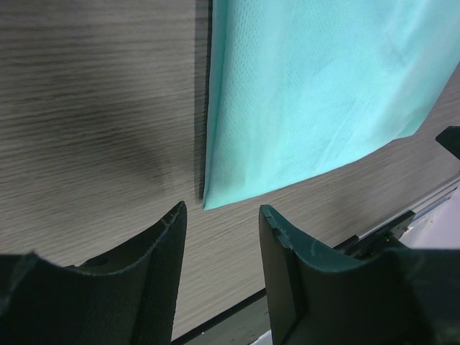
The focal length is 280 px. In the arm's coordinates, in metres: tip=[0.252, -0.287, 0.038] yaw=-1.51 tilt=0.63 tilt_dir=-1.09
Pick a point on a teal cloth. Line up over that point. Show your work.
Teal cloth: at (318, 82)
Spot straight below the gripper: (206, 189)
Gap right in the picture ≈ 0.072 m
Gap up in the picture ≈ 0.051 m
Picture right, in the arm's axes = (cos(yaw), sin(yaw)) = (cos(-1.51), sin(-1.51)) = (0.061, -0.998)
Picture up, in the arm's axes = (-sin(yaw), cos(yaw)) = (0.998, 0.061)
Move = gap right × picture right + gap up × picture up = 0.072 × (0.061, -0.998) + 0.051 × (0.998, 0.061) = (0.055, -0.069) m
Target = tip + move = (0.252, -0.287) + (0.055, -0.069) = (0.307, -0.356) m
Distance to move = √(0.055² + (-0.069)²) = 0.088 m
Lined up before moving (within 0.02 m)? 0.088 ≥ 0.02, so no
